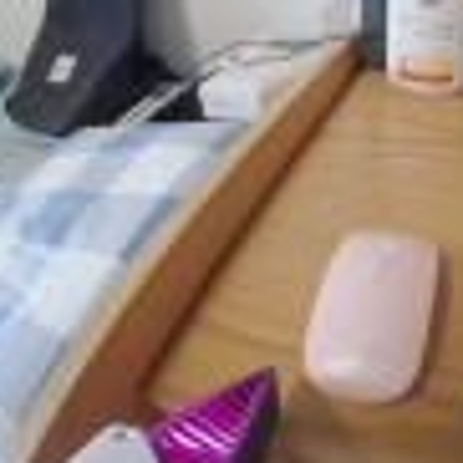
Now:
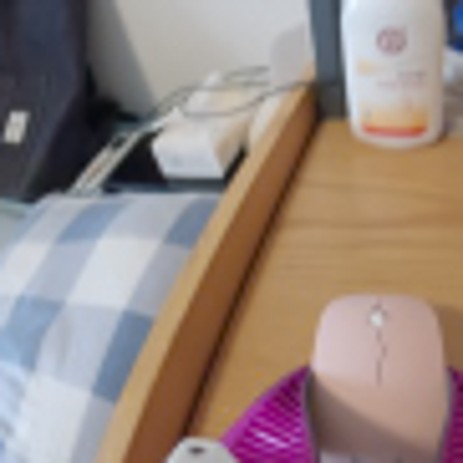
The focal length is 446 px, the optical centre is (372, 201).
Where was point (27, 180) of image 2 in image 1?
[69, 113]
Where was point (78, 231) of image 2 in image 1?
[123, 144]
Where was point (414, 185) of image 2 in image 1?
[438, 120]
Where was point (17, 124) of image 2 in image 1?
[64, 67]
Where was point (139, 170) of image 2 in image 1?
[182, 111]
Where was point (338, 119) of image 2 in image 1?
[375, 70]
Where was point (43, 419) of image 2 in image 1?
[60, 283]
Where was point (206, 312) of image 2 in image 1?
[248, 178]
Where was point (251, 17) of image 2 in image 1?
out of view
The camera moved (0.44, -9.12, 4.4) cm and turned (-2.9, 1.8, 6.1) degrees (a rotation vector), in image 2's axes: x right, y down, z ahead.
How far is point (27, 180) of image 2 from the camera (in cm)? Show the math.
Same point in image 1: (69, 113)
Lens distortion: too large to triangulate
Depth by eye ≈ 57.0 cm
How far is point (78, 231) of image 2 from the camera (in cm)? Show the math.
Same point in image 1: (123, 144)
Lens distortion: too large to triangulate
Depth by eye ≈ 40.8 cm
